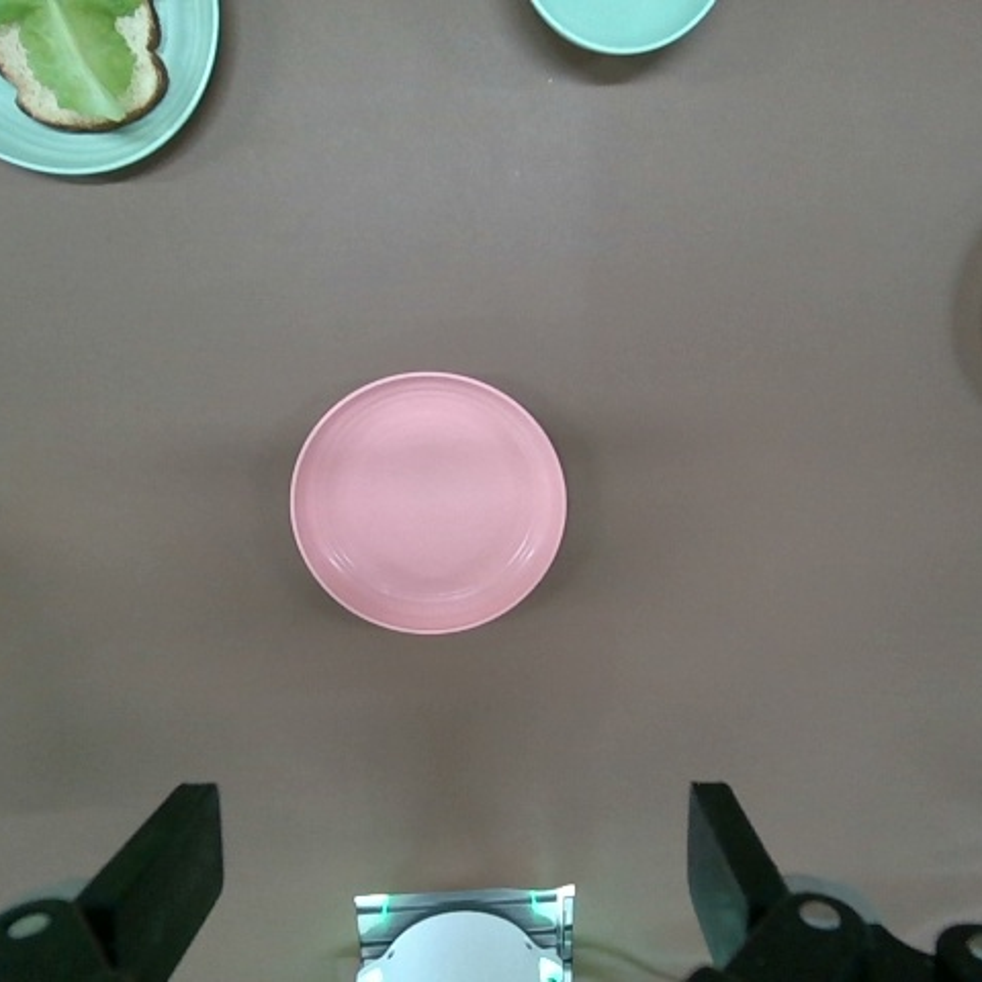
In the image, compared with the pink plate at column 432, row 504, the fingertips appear lower.
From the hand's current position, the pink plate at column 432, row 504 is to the left.
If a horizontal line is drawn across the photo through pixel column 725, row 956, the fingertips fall above it.
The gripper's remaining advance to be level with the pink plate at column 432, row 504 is 43 centimeters.
